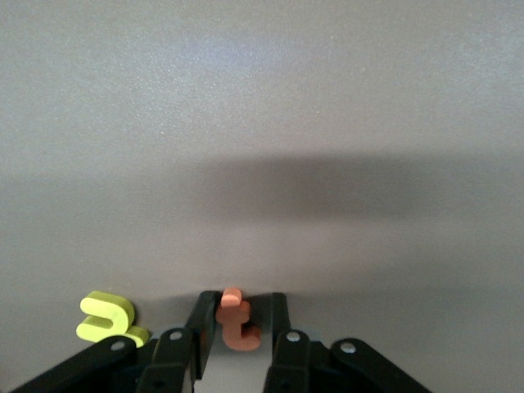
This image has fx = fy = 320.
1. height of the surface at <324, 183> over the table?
0.0 cm
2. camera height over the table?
14.4 cm
